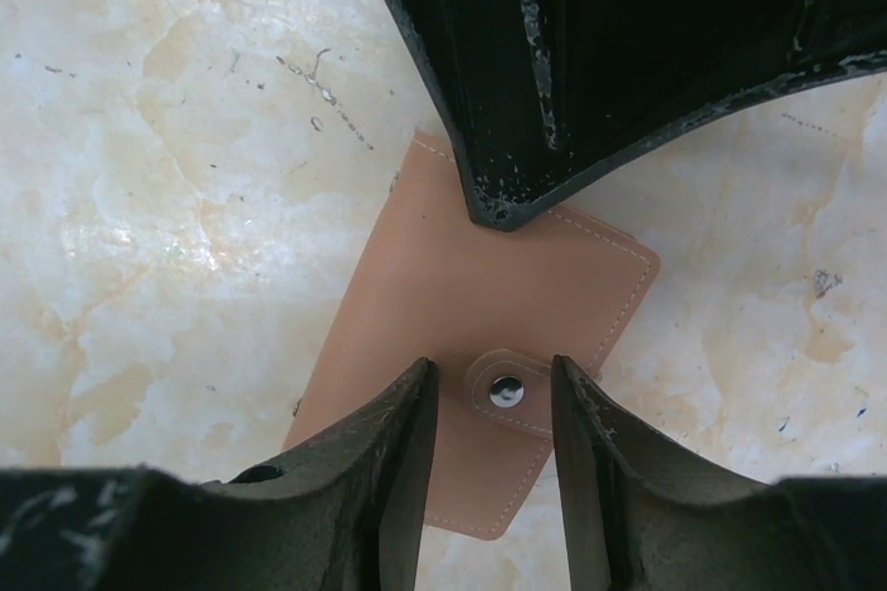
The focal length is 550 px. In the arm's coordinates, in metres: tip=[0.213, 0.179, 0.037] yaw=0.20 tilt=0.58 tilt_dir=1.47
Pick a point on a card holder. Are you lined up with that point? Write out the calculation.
Card holder: pixel (479, 298)
Where the gripper would land: (493, 366)
Error right in the image ≈ -0.003 m
Error up in the image ≈ 0.019 m
Image right, in the arm's axes = (cos(yaw), sin(yaw)) = (cos(0.20), sin(0.20)) = (0.980, 0.199)
Image up, in the arm's axes = (-sin(yaw), cos(yaw)) = (-0.199, 0.980)
Move = error right × image right + error up × image up = -0.003 × (0.980, 0.199) + 0.019 × (-0.199, 0.980) = (-0.007, 0.018) m
New position = tip + move = (0.213, 0.179) + (-0.007, 0.018) = (0.206, 0.197) m
Distance to move = √((-0.007)² + 0.018²) = 0.019 m
Lined up (within 0.02 m)? 0.019 < 0.02, so yes
